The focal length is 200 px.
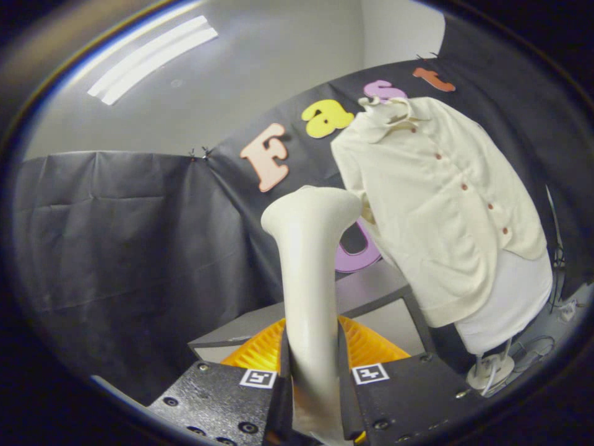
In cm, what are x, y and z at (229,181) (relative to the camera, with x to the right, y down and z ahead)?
(-34.3, -23.8, 96.5)

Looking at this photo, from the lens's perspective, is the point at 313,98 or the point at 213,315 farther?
the point at 313,98

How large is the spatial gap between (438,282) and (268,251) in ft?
2.13

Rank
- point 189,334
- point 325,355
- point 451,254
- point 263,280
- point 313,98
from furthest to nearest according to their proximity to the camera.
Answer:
point 313,98, point 263,280, point 189,334, point 451,254, point 325,355

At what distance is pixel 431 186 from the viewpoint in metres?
0.36

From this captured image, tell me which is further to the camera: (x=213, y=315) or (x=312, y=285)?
(x=213, y=315)

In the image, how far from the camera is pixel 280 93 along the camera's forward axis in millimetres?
1313

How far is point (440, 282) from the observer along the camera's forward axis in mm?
312

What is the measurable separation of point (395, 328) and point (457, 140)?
1.656 feet

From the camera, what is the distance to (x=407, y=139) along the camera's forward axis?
395 millimetres

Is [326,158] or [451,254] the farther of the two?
[326,158]

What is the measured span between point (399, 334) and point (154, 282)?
0.69 metres

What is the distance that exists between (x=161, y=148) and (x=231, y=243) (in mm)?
1486

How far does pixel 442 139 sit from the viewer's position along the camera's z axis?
1.189 feet

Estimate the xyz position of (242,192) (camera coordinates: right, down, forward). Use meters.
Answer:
(-0.260, -0.163, 0.926)

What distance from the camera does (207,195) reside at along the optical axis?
888mm

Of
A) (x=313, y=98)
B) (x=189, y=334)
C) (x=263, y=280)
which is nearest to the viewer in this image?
(x=189, y=334)

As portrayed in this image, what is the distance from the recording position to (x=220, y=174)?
39.30 inches

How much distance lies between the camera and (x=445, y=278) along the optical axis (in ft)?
1.01

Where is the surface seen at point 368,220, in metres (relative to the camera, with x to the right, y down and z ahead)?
(0.151, -0.008, 0.412)

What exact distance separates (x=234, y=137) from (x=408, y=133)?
0.92 metres

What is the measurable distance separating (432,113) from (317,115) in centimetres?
58.1

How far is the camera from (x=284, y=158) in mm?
864
